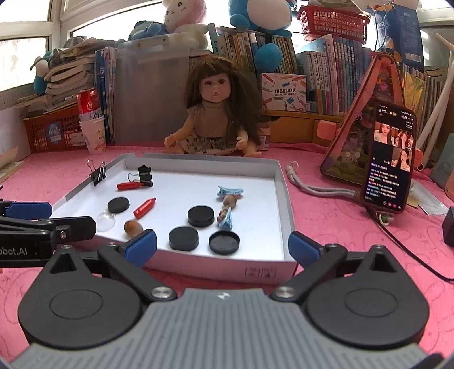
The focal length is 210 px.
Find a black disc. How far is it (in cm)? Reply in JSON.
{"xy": [201, 215], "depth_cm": 26.1}
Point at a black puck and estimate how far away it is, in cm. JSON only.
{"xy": [183, 238], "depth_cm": 22.2}
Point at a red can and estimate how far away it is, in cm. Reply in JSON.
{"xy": [88, 105], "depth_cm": 44.7}
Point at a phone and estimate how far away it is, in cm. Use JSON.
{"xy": [385, 190], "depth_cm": 24.8}
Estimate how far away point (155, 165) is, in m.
0.40
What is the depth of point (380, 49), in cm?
41.0
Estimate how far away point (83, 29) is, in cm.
60.5
